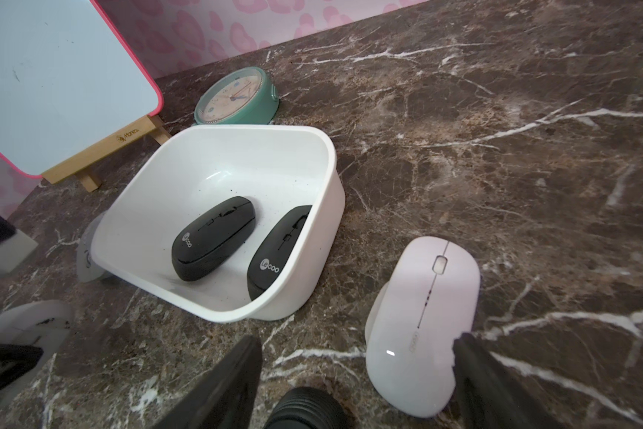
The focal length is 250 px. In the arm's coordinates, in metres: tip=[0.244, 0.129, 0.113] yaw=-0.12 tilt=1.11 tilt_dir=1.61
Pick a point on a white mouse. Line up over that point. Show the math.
White mouse: pixel (423, 309)
Spot straight below the gripper: (391, 368)
Error right in the image ≈ 0.026 m
Error up in the image ≈ 0.030 m
Image right, in the arm's axes = (cos(yaw), sin(yaw)) = (cos(-0.12), sin(-0.12)) = (0.993, -0.120)
Image up, in the arm's axes = (-sin(yaw), cos(yaw)) = (0.120, 0.993)
Move = error right · image right + error up · image up = 0.026 · (0.993, -0.120) + 0.030 · (0.120, 0.993) = (0.029, 0.027) m
New position = tip + move = (0.244, 0.129) + (0.029, 0.027) = (0.273, 0.156) m
Length of the move = √(0.029² + 0.027²) = 0.040 m
Lined up to begin with (within 0.02 m)? 0.040 ≥ 0.02, so no
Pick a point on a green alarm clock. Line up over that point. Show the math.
Green alarm clock: pixel (241, 100)
Spot straight below the gripper: (391, 368)
Error right in the image ≈ -0.193 m
Error up in the image ≈ 0.319 m
Image right, in the arm's axes = (cos(yaw), sin(yaw)) = (cos(-0.12), sin(-0.12)) = (0.993, -0.120)
Image up, in the arm's axes = (-sin(yaw), cos(yaw)) = (0.120, 0.993)
Move = error right · image right + error up · image up = -0.193 · (0.993, -0.120) + 0.319 · (0.120, 0.993) = (-0.153, 0.340) m
New position = tip + move = (0.244, 0.129) + (-0.153, 0.340) = (0.091, 0.469) m
Length of the move = √((-0.153)² + 0.340²) = 0.373 m
Lined up to begin with (within 0.02 m)? 0.373 ≥ 0.02, so no
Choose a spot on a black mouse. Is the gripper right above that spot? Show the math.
Black mouse: pixel (213, 236)
Spot straight below the gripper: (391, 368)
Error right in the image ≈ -0.169 m
Error up in the image ≈ 0.109 m
Image right, in the arm's axes = (cos(yaw), sin(yaw)) = (cos(-0.12), sin(-0.12)) = (0.993, -0.120)
Image up, in the arm's axes = (-sin(yaw), cos(yaw)) = (0.120, 0.993)
Move = error right · image right + error up · image up = -0.169 · (0.993, -0.120) + 0.109 · (0.120, 0.993) = (-0.155, 0.129) m
New position = tip + move = (0.244, 0.129) + (-0.155, 0.129) = (0.089, 0.258) m
Length of the move = √((-0.155)² + 0.129²) = 0.202 m
Lined up (within 0.02 m)? 0.202 ≥ 0.02, so no
